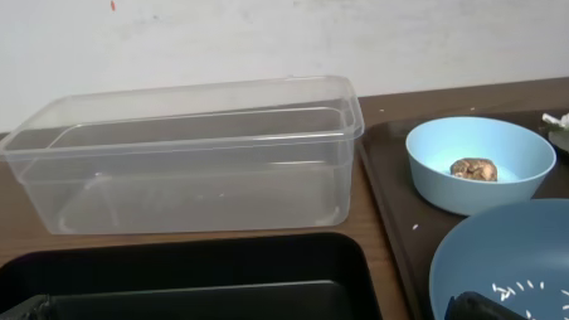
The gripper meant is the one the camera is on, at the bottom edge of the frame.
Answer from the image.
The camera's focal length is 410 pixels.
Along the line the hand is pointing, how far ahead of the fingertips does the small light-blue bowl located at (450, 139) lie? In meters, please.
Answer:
0.31 m.
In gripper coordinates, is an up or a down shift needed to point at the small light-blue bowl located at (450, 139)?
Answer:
Down.
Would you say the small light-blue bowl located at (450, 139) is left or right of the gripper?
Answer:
Right.
